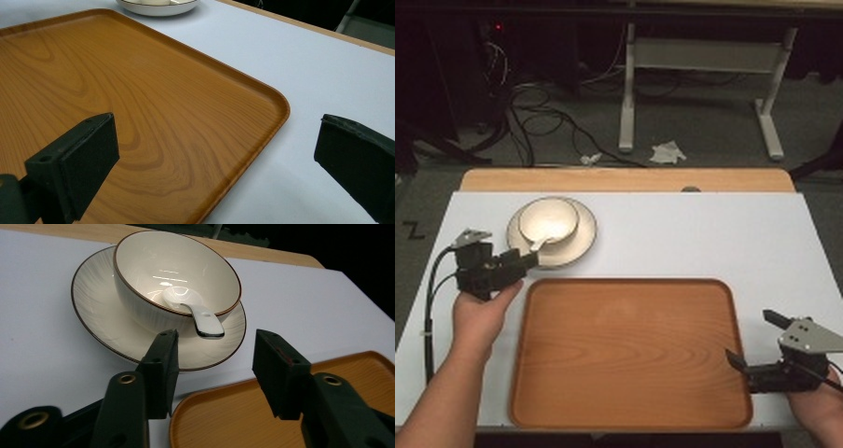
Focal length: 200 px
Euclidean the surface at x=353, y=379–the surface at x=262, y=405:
13.5 centimetres
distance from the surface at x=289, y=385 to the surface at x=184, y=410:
12.0 centimetres
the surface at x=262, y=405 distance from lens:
19.5 centimetres
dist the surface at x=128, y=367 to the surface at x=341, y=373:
24.7 centimetres
